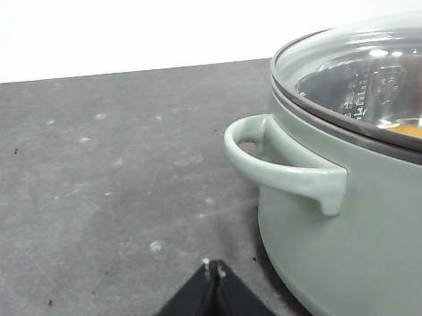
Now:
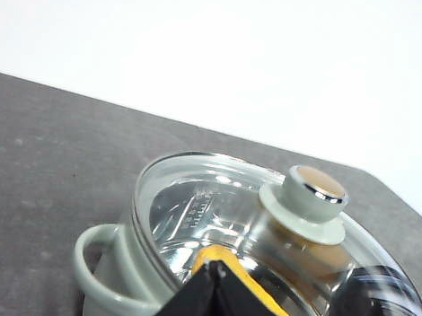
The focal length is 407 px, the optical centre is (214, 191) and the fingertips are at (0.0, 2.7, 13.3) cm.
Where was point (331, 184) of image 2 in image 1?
out of view
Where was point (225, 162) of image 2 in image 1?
[372, 28]
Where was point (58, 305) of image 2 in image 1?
[236, 240]
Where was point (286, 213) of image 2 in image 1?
out of view
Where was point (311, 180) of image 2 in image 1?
out of view
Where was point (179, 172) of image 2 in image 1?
[322, 57]
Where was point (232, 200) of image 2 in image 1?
[396, 77]
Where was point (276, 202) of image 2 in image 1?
out of view
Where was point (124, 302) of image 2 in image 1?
[298, 174]
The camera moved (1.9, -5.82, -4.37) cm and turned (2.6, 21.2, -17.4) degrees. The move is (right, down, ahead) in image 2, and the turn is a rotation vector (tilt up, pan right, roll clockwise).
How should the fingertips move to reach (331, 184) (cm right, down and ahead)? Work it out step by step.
Match in image 1: out of view, so can't triangulate
Depth by eye ≈ 29.0 cm
Right of the camera = (x − centre x) × depth ÷ focal length = (331 − 214) × 29.0 ÷ 407 = 8.3 cm
Down from the camera = (y − centre y) × depth ÷ focal length = (184 − 191) × 29.0 ÷ 407 = -0.5 cm
From the fingertips = (right, down, depth) − fingertips = (8.3, -0.5, 29.0) − (0.0, 2.7, 13.3) = (8.3, -3.2, 15.7) cm
Between the fingers? no
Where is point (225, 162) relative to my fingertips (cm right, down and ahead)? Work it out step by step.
Match in image 1: (372, 28)
Lens distortion: small
Corrected for the turn = (372, 28) rotated by (-2.6, -21.2, 17.4) degrees = (249, 89)
Disparity in y = 89 − 162 = -73 px
Pixels from centre = 89 − 191 = -102 px
Depth = (focal length × move down − pixels from centre × move ahead) ÷ disparity = (407 × (-5.82) − (-102) × (-4.37)) ÷ (-73) = (-2368.74 − 445.74) ÷ (-73) = -2814.48 ÷ (-73) = 38.6 cm
Right of the camera = (x − centre x) × depth ÷ focal length = (225 − 214) × 38.6 ÷ 407 = 1.0 cm
Down from the camera = (y − centre y) × depth ÷ focal length = (162 − 191) × 38.6 ÷ 407 = -2.8 cm
From the fingertips = (right, down, depth) − fingertips = (1.0, -2.8, 38.6) − (0.0, 2.7, 13.3) = (1.0, -5.5, 25.3) cm
Between the fingers? no
